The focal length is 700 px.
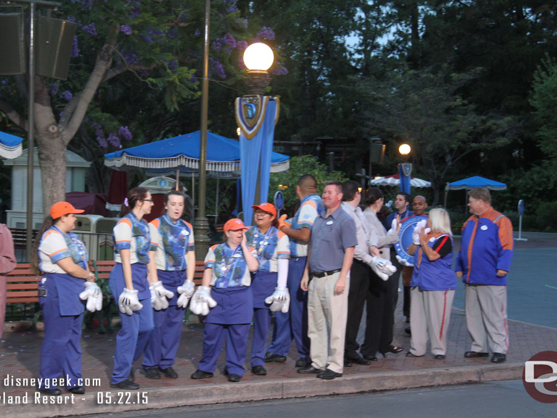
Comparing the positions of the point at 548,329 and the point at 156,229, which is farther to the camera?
the point at 548,329

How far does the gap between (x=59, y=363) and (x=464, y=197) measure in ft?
132

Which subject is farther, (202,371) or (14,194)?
(14,194)

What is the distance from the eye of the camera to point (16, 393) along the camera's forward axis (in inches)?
225

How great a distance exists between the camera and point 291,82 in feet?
90.4

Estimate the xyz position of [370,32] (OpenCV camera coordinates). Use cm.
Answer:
(536, -1030, 4084)

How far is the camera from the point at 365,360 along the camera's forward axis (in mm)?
7441

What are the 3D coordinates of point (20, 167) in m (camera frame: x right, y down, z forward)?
(-7.37, -1.17, 19.80)

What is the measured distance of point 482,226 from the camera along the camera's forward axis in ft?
25.4

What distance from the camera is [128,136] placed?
17117 millimetres

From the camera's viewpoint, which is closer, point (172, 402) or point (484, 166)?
point (172, 402)

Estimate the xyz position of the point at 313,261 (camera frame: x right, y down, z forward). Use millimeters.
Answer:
(332, 496, 6654)

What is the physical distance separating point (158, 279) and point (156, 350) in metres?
0.70

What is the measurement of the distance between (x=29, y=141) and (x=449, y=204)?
123 ft

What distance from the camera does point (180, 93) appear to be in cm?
1434

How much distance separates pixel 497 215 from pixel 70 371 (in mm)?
4860

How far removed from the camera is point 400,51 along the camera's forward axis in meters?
42.7

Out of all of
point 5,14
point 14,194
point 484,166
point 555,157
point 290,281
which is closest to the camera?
point 290,281

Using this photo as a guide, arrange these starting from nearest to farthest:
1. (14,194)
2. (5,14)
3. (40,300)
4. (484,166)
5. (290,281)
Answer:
(40,300)
(290,281)
(5,14)
(14,194)
(484,166)

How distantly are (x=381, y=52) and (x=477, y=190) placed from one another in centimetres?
3514

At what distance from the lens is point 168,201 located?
21.1 ft

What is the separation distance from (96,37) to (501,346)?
466 inches

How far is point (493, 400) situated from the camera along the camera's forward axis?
635 cm
